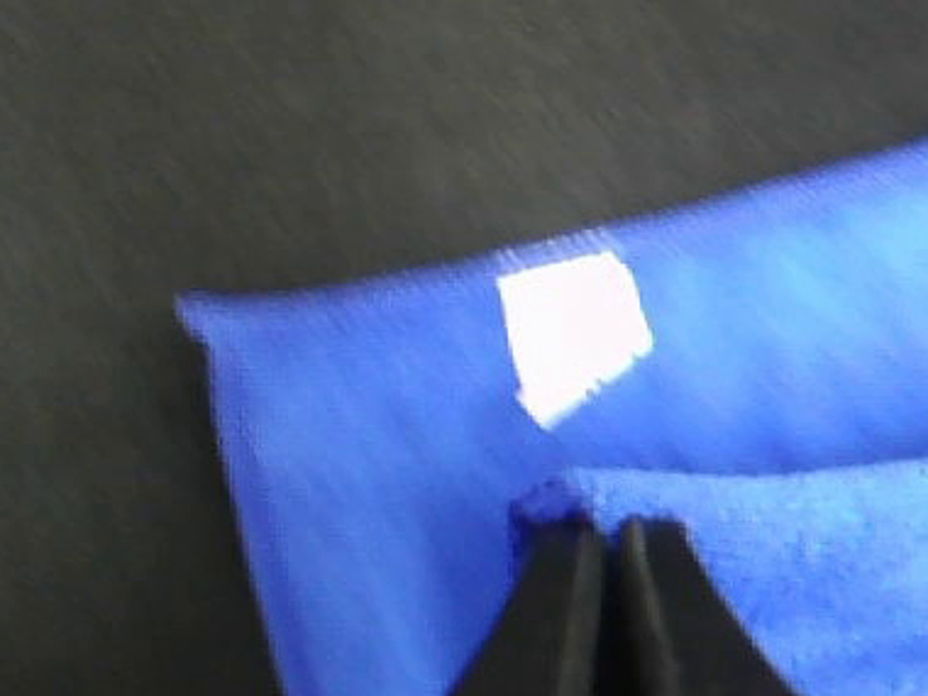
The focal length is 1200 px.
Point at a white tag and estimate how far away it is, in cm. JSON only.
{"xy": [572, 330], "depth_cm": 23.8}
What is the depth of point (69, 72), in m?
0.240
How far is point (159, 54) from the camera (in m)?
0.246
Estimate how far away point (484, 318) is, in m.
0.235
